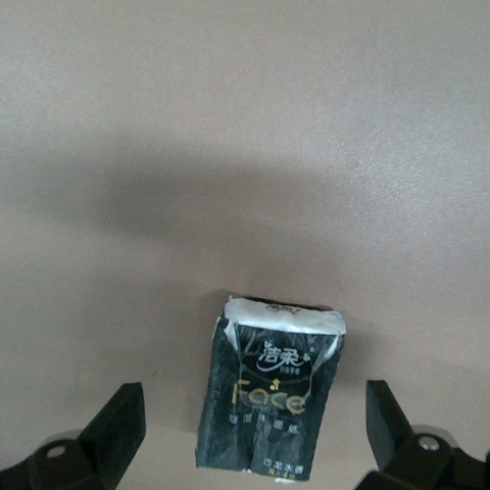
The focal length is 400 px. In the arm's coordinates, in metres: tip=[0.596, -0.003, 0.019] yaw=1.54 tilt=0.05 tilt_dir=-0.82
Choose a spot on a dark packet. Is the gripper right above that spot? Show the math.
Dark packet: pixel (270, 397)
Where the gripper would land: (255, 390)
Gap right in the image ≈ 0.007 m
Gap up in the image ≈ -0.002 m
Image right, in the arm's axes = (cos(yaw), sin(yaw)) = (cos(1.54), sin(1.54)) = (0.031, 1.000)
Image up, in the arm's axes = (-sin(yaw), cos(yaw)) = (-1.000, 0.031)
Move = gap right × image right + gap up × image up = 0.007 × (0.031, 1.000) + (-0.002) × (-1.000, 0.031) = (0.002, 0.007) m
Goal = tip + move = (0.596, -0.003) + (0.002, 0.007) = (0.598, 0.004) m
Length of the move = √(0.002² + 0.007²) = 0.007 m
Lined up (within 0.02 m)? 0.007 < 0.02, so yes
